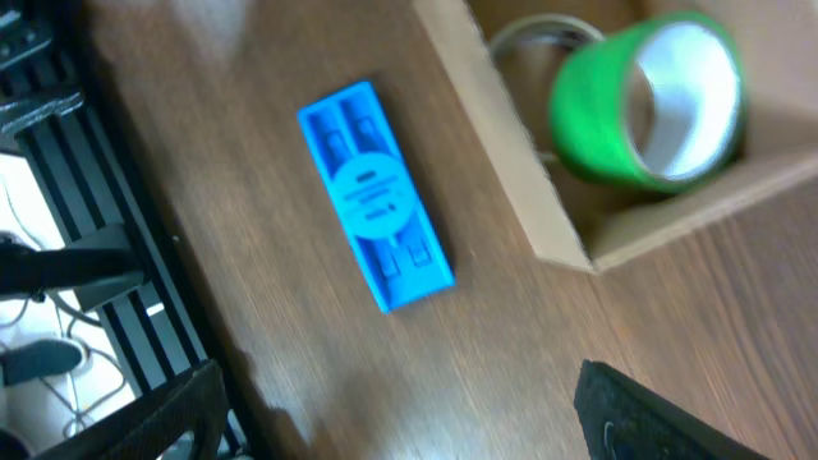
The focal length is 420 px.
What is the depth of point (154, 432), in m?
0.067
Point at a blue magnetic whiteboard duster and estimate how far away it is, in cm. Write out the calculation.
Position in the image: (345, 127)
Opposite edges: (332, 96), (418, 298)
Apparent size = √((418 − 332)² + (298 − 96)²) = 220 px
Real size ≈ 14.7 cm
Distance = focal length × real size / apparent size = 420 × 14.7 / 220 = 28.1 cm
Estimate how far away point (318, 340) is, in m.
0.291
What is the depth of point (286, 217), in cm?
29.3
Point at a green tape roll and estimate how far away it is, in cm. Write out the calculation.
Position in the image: (678, 45)
Opposite edges: (631, 27), (664, 191)
Apparent size = √((664 − 631)² + (191 − 27)²) = 167 px
Real size ≈ 9.0 cm
Distance = focal length × real size / apparent size = 420 × 9.0 / 167 = 22.6 cm
